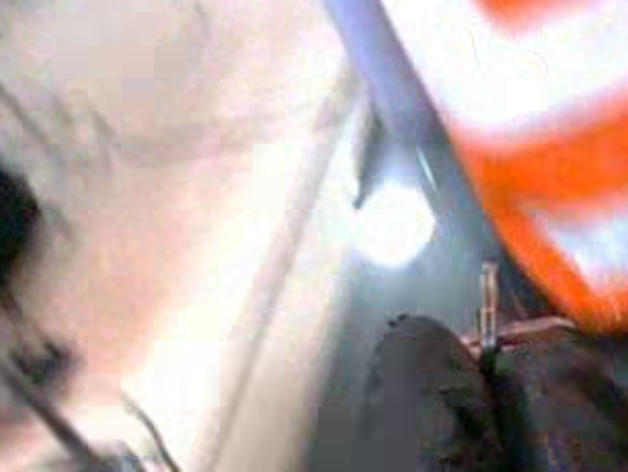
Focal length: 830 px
Depth to the spot at pixel [393, 187], please. Answer in millimetres. Tell me briefly.
Answer: Estimated at 448 mm.
Which one's further back, the spot at pixel [546, 220] or the spot at pixel [434, 204]? Tell me briefly.
Answer: the spot at pixel [434, 204]
Estimate depth: the spot at pixel [622, 315]. Answer in millimetres. Tell me briefly.
Answer: About 285 mm.
Which object lies further away from the lens, the spot at pixel [390, 292] or the spot at pixel [548, 335]? Answer in a sentence.
Answer: The spot at pixel [390, 292] is more distant.
i need the depth for the spot at pixel [341, 337]
Answer in millimetres. Answer in a sentence.
Answer: That's 386 mm.
What distance separates the spot at pixel [341, 337] from the spot at pixel [546, 220]? Answer in millimetres. Answer in a sentence.
Answer: I get 137 mm.
